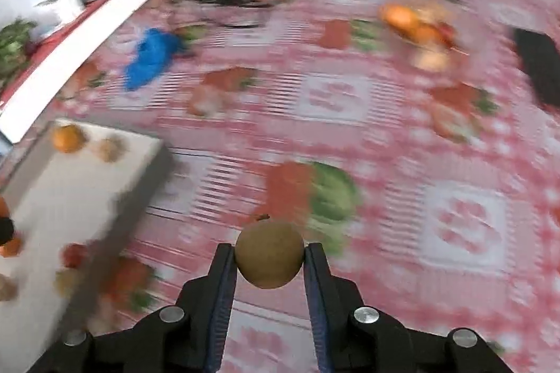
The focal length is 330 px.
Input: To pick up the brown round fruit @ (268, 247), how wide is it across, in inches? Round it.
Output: 1 in
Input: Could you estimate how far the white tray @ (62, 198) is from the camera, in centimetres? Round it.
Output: 31 cm
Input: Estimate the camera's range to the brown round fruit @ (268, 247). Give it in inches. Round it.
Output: 4 in
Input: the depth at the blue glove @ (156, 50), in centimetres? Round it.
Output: 41 cm
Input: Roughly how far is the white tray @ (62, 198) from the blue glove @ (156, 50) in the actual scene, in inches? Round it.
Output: 9 in
